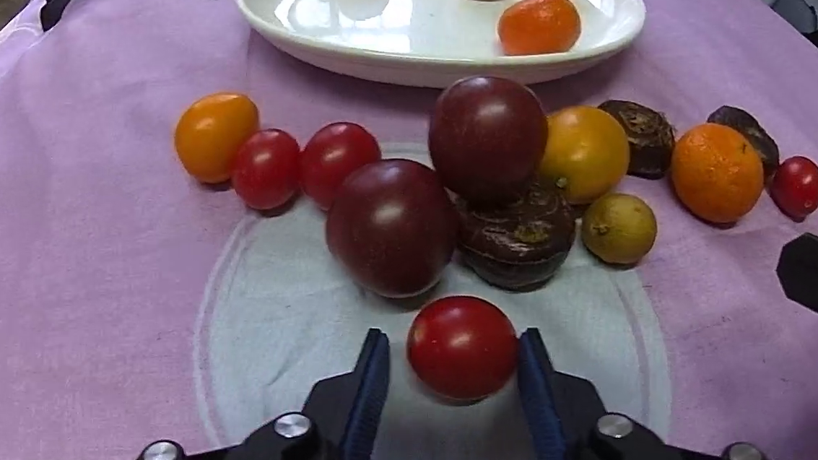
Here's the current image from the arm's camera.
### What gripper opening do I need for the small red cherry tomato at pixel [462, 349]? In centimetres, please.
about 2.9 cm

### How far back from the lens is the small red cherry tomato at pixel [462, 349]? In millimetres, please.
about 108 mm

